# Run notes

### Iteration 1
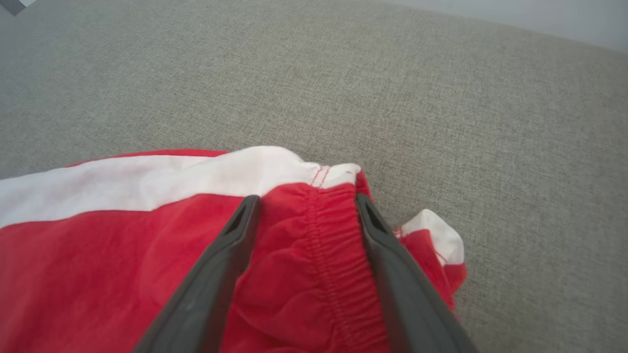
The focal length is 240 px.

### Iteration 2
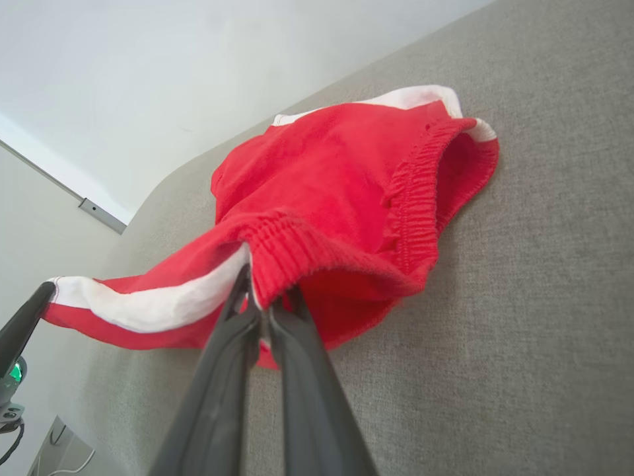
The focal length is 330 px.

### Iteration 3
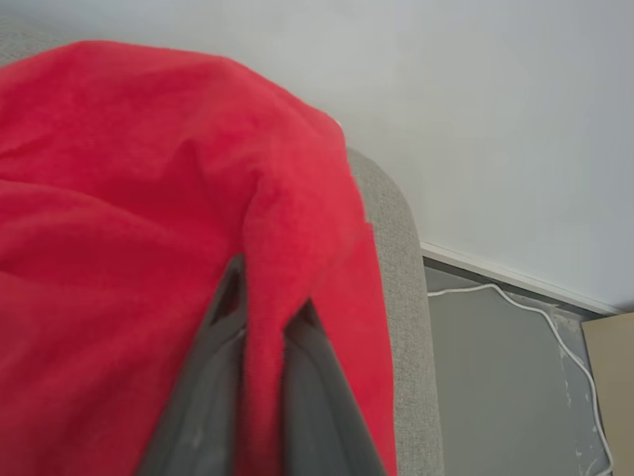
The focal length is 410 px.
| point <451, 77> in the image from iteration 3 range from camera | 41.0 centimeters. |
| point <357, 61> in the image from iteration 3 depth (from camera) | 40.4 centimeters. |
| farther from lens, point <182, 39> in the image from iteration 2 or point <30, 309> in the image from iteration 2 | Point <182, 39> in the image from iteration 2. |
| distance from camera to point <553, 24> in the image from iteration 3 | 35.5 centimeters. |
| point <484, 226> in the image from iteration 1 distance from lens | 10.9 centimeters. |
